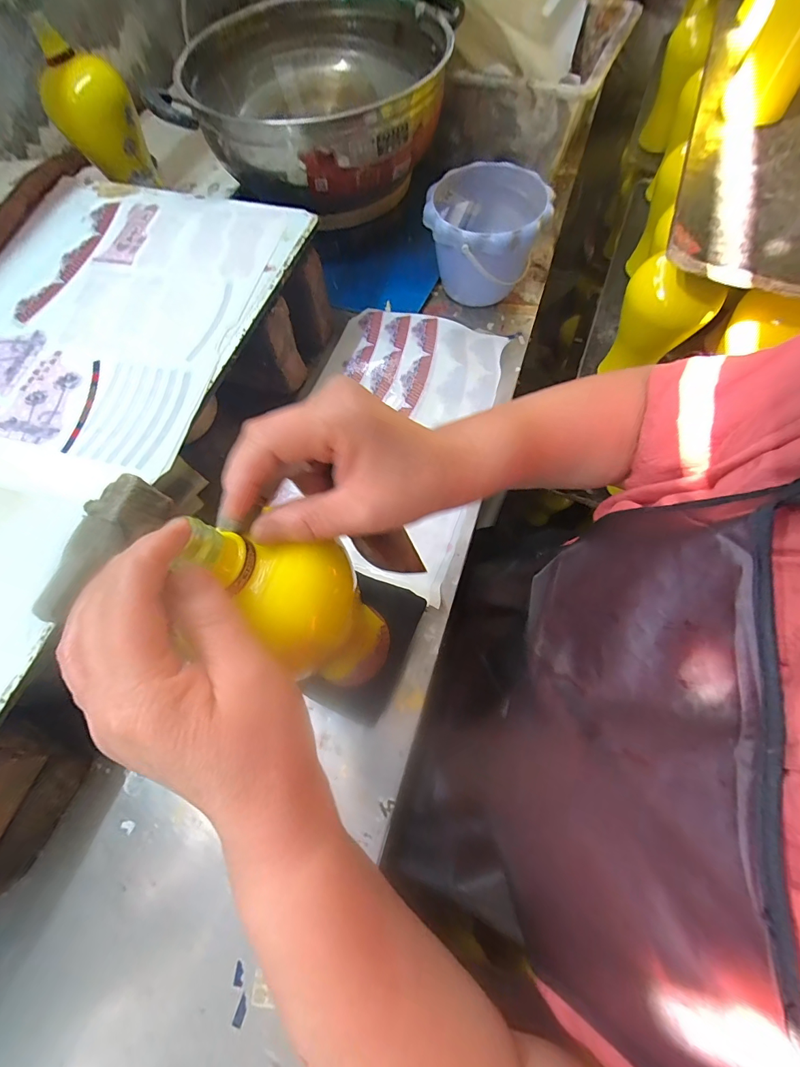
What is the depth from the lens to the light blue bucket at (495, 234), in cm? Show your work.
Opposite edges: (487, 161), (487, 307)
Real size across the line of sight ≈ 19.7 cm
Size in the image = 307 − 161 = 146 px
Focal length ≈ 400 px
Depth = focal length × real size / size in the image = 400 × 19.7 / 146 = 54.0 cm
